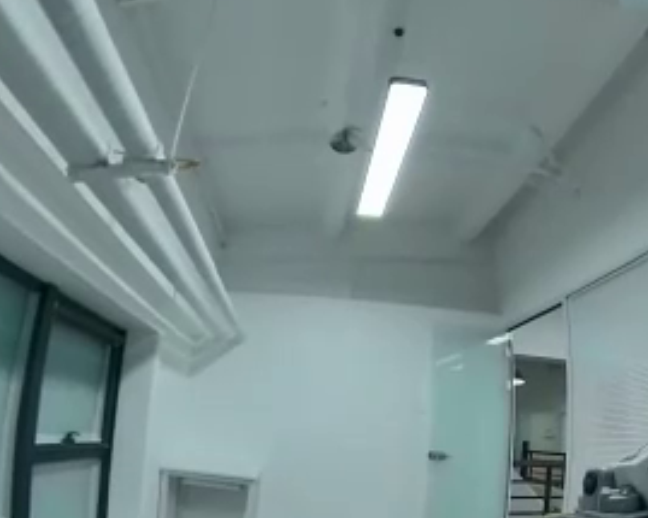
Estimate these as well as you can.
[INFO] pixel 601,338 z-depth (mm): 2442
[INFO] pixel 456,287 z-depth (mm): 3992
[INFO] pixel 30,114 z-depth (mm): 964
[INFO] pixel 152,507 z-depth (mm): 2156
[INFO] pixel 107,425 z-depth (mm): 2108
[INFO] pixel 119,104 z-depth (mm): 1014
